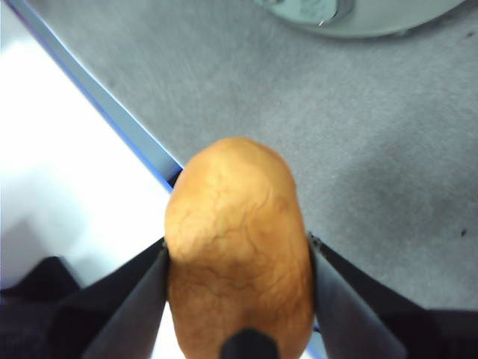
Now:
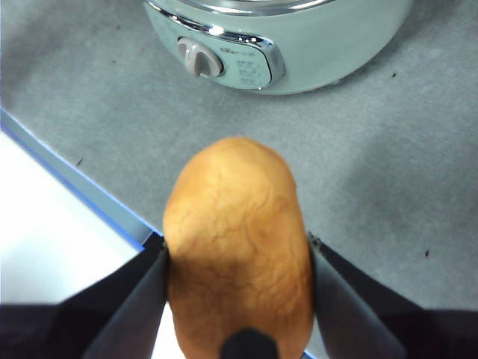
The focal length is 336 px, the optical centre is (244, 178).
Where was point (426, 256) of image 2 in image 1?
[462, 236]
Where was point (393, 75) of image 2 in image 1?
[469, 34]
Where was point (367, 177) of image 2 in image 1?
[416, 144]
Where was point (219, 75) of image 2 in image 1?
[277, 2]
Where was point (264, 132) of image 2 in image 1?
[311, 78]
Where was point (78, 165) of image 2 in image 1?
[109, 87]
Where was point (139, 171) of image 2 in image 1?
[172, 102]
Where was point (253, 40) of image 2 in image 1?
out of view
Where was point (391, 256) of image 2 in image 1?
[424, 230]
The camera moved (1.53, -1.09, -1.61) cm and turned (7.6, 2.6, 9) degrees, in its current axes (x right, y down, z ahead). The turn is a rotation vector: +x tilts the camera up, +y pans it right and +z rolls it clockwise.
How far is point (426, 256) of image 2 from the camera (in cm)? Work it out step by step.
In image 1: (462, 236)
Lens distortion: small
Without the rotation = (462, 236) rotated by (-7.6, -2.6, -9) degrees = (456, 247)
Shift in x = 456 - 426 = 30 px
Pixels from centre = 456 - 244 = 212 px
Depth = (focal length * move right - pixels from centre * move ahead) / shift = (336 * 1.53 - 212 * (-1.61)) / 30 = (514.08 - (-341.32)) / 30 = 855.4 / 30 = 28.5 cm
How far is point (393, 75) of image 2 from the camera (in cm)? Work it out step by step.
In image 1: (469, 34)
Lens distortion: small
Without the rotation = (469, 34) rotated by (-7.6, -2.6, -9) degrees = (417, 58)
Shift in x = 417 - 393 = 24 px
Pixels from centre = 417 - 244 = 173 px
Depth = (focal length * move right - pixels from centre * move ahead) / shift = (336 * 1.53 - 173 * (-1.61)) / 24 = (514.08 - (-278.53)) / 24 = 792.61 / 24 = 33.0 cm
